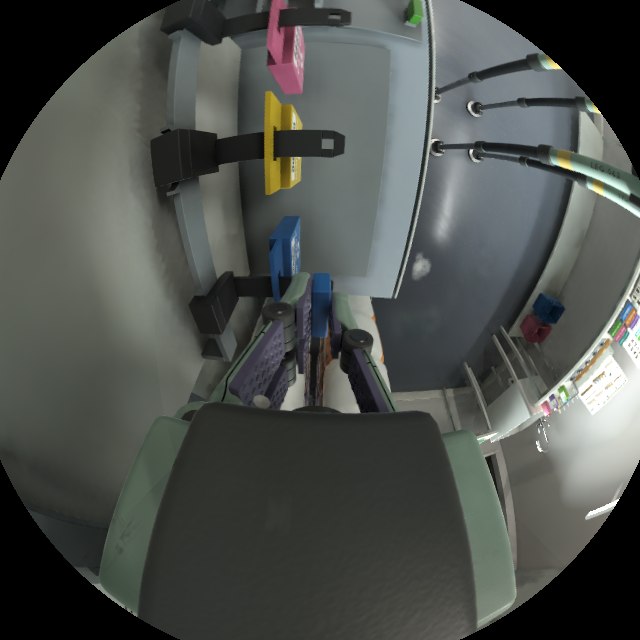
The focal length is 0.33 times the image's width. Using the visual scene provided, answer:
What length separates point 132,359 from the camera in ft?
0.290

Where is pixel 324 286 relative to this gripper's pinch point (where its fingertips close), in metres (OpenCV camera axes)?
(0.003, -0.018, -0.004)

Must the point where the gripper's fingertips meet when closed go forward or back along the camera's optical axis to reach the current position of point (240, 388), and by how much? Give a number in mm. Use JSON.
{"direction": "back", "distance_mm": 78}

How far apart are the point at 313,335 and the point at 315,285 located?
0.125ft

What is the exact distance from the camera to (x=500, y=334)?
150.2cm

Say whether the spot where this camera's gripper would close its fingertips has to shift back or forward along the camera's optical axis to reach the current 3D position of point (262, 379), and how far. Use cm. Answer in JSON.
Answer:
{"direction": "back", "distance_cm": 6.2}

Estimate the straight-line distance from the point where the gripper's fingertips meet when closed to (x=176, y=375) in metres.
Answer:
0.122

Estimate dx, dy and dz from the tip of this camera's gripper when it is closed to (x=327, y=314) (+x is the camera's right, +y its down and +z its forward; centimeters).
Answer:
(0.5, -0.1, 0.3)

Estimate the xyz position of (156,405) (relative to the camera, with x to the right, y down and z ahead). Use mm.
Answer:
(-113, 59, 106)

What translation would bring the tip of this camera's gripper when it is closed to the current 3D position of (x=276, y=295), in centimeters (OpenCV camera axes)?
(-3.3, -1.6, 2.2)

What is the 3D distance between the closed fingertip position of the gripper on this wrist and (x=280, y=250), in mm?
64

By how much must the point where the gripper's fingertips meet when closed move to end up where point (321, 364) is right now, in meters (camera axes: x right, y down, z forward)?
(0.003, 0.100, 0.320)

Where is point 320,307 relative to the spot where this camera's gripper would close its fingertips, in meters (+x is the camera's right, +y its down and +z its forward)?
(0.000, -0.005, 0.000)

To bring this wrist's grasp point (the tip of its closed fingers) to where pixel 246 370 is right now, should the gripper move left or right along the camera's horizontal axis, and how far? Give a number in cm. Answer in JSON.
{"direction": "left", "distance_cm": 2.2}

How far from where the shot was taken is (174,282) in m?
0.130

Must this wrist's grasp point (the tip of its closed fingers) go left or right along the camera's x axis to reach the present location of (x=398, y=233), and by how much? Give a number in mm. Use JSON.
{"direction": "right", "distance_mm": 110}

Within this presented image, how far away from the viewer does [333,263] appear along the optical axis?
29.3 centimetres

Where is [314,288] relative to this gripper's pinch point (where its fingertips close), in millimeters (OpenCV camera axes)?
(-3, -16, -6)
